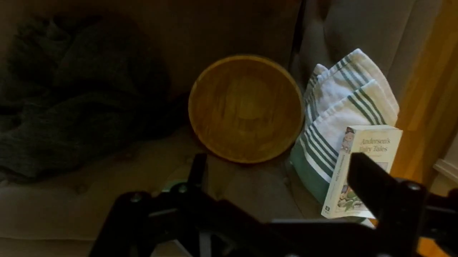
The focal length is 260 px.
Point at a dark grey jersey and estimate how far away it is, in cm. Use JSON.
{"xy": [82, 96], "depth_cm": 51.6}
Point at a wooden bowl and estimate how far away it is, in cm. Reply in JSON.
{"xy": [247, 107], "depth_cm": 74.3}
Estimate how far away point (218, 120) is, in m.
0.74
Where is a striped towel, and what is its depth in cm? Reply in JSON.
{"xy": [354, 103], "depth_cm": 49.8}
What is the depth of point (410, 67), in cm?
50.0
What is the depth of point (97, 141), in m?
0.56
